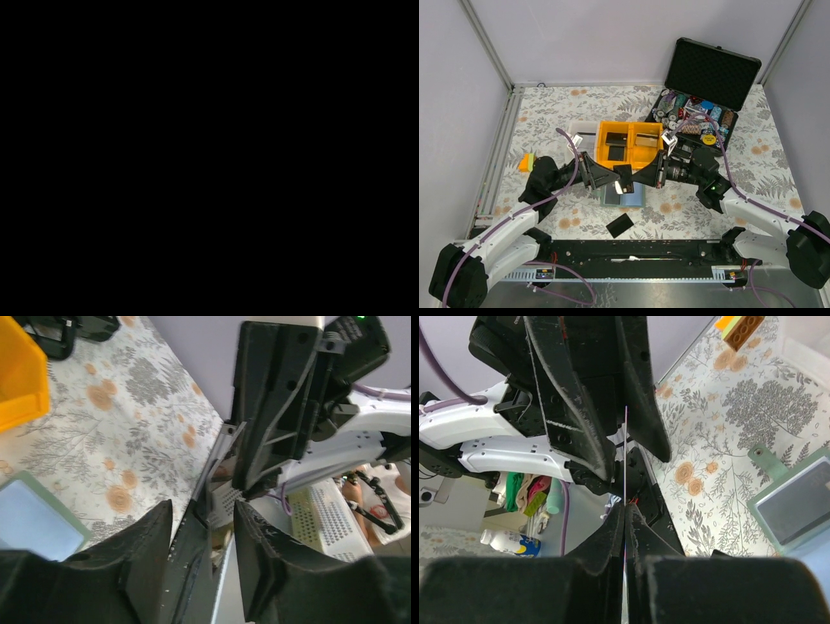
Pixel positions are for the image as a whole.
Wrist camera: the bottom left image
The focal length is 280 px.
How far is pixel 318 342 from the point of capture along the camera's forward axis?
0.631ft

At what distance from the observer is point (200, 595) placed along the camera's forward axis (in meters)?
0.43

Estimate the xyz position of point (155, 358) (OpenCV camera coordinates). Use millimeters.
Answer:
(-117, -264, 652)

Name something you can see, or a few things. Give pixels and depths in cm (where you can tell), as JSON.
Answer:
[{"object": "perforated metal sheet", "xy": [327, 521], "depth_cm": 81.9}, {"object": "seated person", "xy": [397, 503]}]

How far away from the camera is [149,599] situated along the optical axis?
0.09 m

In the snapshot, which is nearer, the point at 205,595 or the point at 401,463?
the point at 205,595

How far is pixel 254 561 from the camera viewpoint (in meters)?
0.08

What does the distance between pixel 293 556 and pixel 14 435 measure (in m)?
0.34

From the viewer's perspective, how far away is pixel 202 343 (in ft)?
2.39

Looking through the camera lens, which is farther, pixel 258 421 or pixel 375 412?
pixel 375 412

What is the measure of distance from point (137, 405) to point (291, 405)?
364mm

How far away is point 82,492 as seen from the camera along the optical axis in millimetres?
346

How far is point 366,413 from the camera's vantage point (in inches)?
14.04

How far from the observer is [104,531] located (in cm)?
34.8

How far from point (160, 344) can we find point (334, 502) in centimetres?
67.5

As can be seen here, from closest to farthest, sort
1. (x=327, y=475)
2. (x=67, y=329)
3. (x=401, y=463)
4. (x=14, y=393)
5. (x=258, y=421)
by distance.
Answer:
(x=258, y=421), (x=14, y=393), (x=67, y=329), (x=327, y=475), (x=401, y=463)

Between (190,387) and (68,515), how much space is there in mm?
510

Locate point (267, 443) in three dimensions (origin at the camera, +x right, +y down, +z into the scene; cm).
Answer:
(4.4, -1.9, 19.6)
